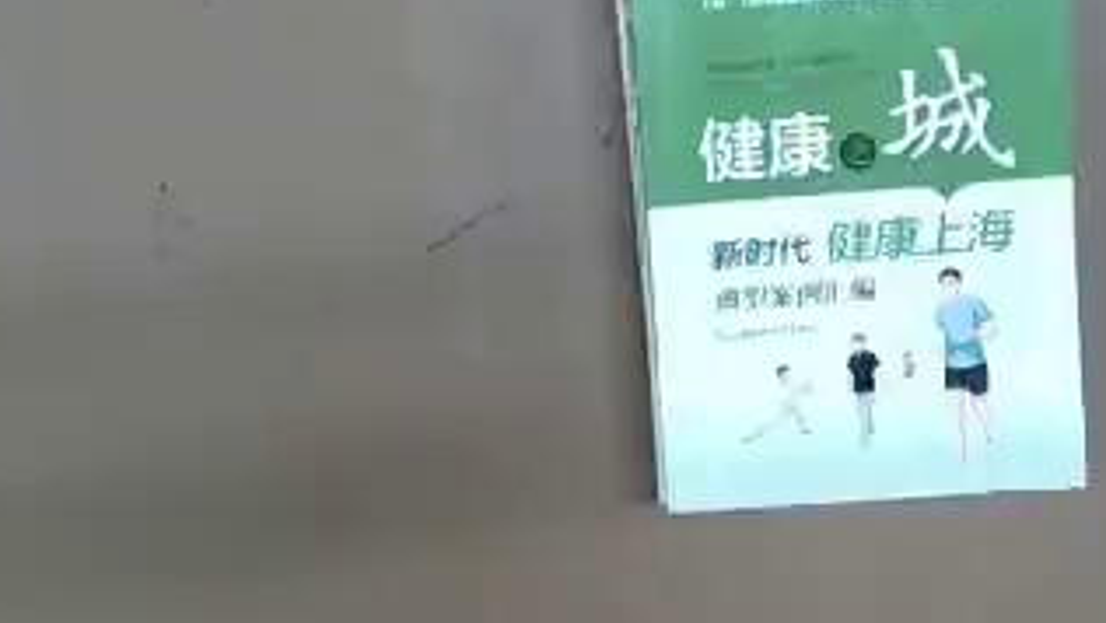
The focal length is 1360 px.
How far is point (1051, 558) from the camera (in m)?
0.604
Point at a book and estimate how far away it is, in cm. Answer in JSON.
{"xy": [848, 71], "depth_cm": 53.6}
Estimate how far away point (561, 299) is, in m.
0.589
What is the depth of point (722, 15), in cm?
53.3
